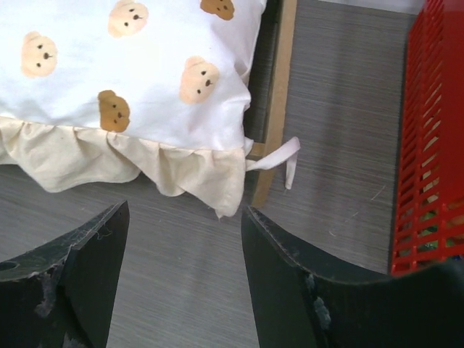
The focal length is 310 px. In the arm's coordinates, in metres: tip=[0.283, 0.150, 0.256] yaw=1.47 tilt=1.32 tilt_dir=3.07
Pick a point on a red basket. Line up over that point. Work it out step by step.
Red basket: pixel (453, 130)
Spot straight below the gripper: (212, 276)
Offset right in the picture ≈ 0.217 m
Offset up in the picture ≈ 0.100 m
Picture right, in the arm's axes = (cos(yaw), sin(yaw)) = (cos(1.47), sin(1.47)) = (0.101, 0.995)
Picture up, in the arm's axes = (-sin(yaw), cos(yaw)) = (-0.995, 0.101)
Move = offset right × picture right + offset up × picture up = 0.217 × (0.101, 0.995) + 0.100 × (-0.995, 0.101) = (-0.078, 0.226) m
Goal = tip + move = (0.283, 0.150) + (-0.078, 0.226) = (0.205, 0.376) m
Length of the move = √((-0.078)² + 0.226²) = 0.239 m
Lined up before moving (within 0.02 m)? 0.239 ≥ 0.02, so no
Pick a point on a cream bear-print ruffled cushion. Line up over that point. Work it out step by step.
Cream bear-print ruffled cushion: pixel (61, 65)
Spot straight below the gripper: (212, 276)
Offset right in the picture ≈ -0.114 m
Offset up in the picture ≈ 0.149 m
Picture right, in the arm's axes = (cos(yaw), sin(yaw)) = (cos(1.47), sin(1.47)) = (0.101, 0.995)
Picture up, in the arm's axes = (-sin(yaw), cos(yaw)) = (-0.995, 0.101)
Move = offset right × picture right + offset up × picture up = -0.114 × (0.101, 0.995) + 0.149 × (-0.995, 0.101) = (-0.160, -0.098) m
Goal = tip + move = (0.283, 0.150) + (-0.160, -0.098) = (0.123, 0.052) m
Length of the move = √((-0.160)² + (-0.098)²) = 0.188 m
Lined up before moving (within 0.02 m)? 0.188 ≥ 0.02, so no
